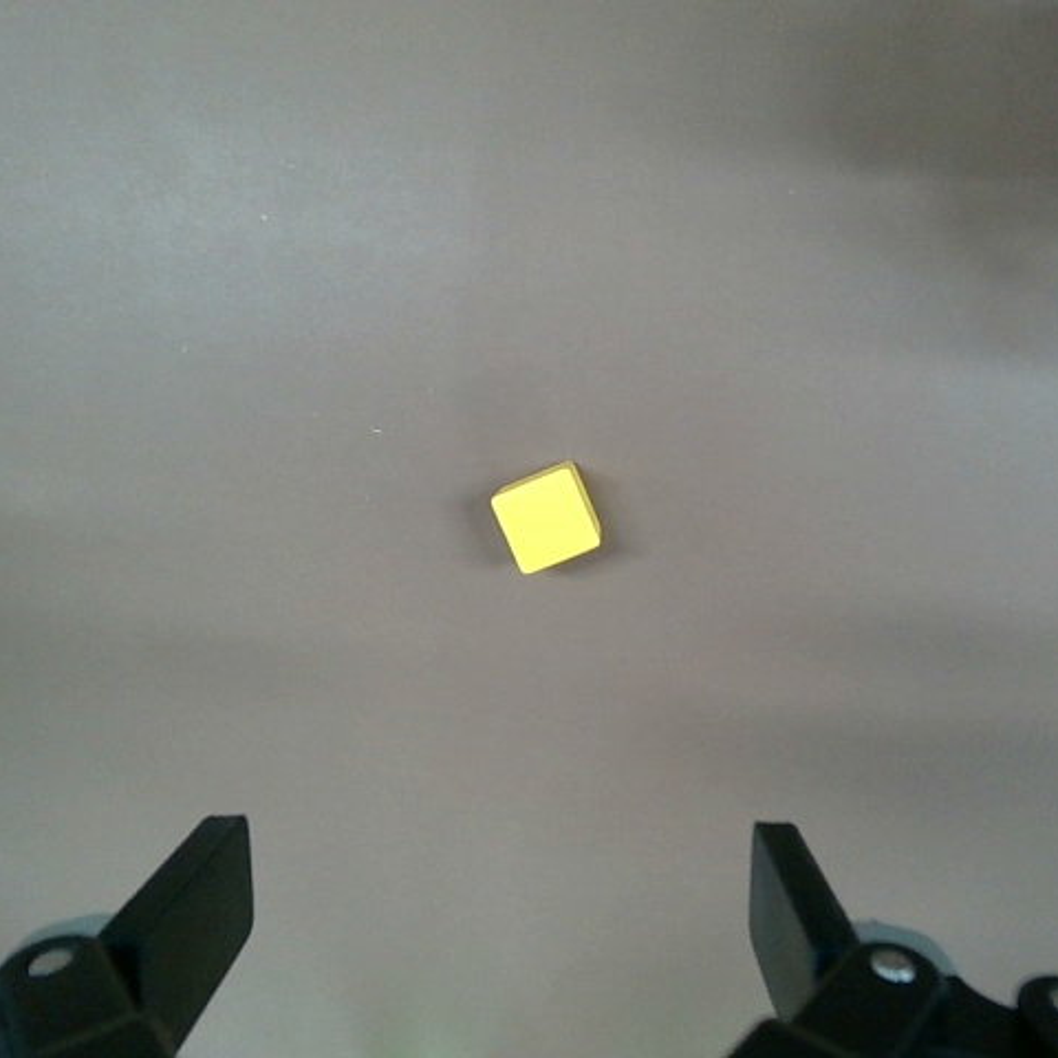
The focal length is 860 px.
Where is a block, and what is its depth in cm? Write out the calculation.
Pixel: (549, 519)
Endpoints: (502, 537), (592, 501)
Apparent size = √((592 − 502)² + (537 − 501)²) = 97 px
True size ≈ 5.6 cm
Distance = focal length × true size / apparent size = 860 × 5.6 / 97 = 49.6 cm
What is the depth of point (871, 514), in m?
0.527
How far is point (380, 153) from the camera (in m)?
0.503
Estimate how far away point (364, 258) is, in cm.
51.5
